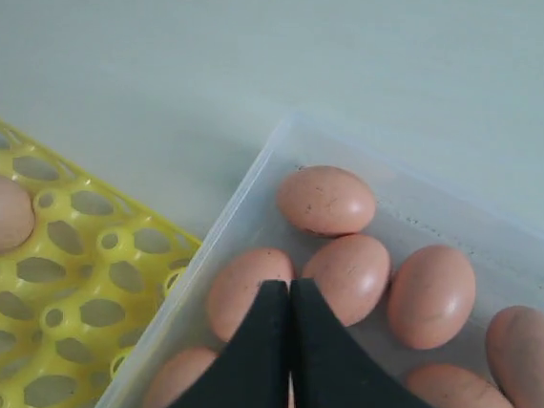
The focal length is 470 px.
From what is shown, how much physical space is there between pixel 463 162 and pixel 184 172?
7.43 inches

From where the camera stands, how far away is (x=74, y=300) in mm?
270

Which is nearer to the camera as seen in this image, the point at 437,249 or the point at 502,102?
the point at 437,249

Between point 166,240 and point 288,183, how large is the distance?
84mm

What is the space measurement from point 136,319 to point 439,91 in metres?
0.250

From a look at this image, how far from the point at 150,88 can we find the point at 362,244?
0.202m

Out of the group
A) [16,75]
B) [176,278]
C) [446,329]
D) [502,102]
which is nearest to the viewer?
[446,329]

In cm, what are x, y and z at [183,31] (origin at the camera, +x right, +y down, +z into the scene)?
(-6.9, -13.5, 36.4)

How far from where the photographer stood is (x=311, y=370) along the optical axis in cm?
7.9

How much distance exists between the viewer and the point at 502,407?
22.3 cm

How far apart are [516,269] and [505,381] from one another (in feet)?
0.251

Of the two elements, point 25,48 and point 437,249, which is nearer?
point 437,249

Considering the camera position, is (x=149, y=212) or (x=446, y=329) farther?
(x=149, y=212)

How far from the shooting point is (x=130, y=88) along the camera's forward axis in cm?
35.4

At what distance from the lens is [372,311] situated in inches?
11.05

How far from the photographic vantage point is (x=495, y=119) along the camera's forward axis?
317 millimetres

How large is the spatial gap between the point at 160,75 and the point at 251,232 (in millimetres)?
142

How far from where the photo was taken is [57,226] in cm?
29.1

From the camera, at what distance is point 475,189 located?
0.996 feet

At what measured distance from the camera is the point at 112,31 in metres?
0.371

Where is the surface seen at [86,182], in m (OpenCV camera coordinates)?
(-0.116, -0.013, 0.298)

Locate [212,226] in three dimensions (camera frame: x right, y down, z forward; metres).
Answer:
(-0.040, 0.015, 0.314)

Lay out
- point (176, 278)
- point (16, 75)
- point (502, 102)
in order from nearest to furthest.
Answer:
1. point (176, 278)
2. point (502, 102)
3. point (16, 75)
